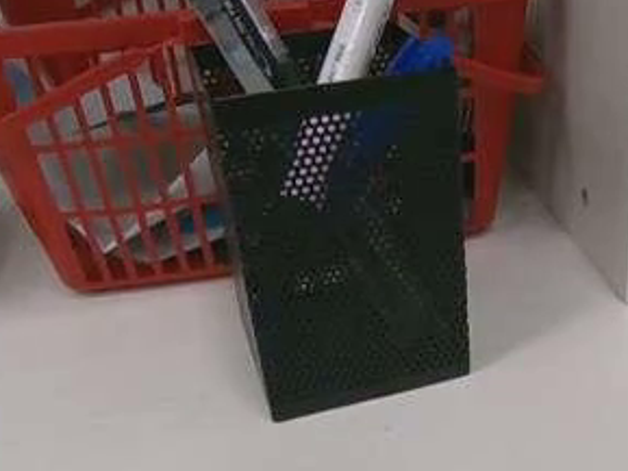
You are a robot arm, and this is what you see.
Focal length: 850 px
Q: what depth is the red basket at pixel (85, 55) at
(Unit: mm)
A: Maybe 329 mm.
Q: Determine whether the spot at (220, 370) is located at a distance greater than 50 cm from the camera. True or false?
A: False
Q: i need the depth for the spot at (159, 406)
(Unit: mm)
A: Roughly 305 mm.
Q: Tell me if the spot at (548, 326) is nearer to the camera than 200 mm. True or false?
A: False
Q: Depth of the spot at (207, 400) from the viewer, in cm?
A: Close to 30.4 cm.
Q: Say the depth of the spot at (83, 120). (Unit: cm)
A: 33.5 cm, roughly.
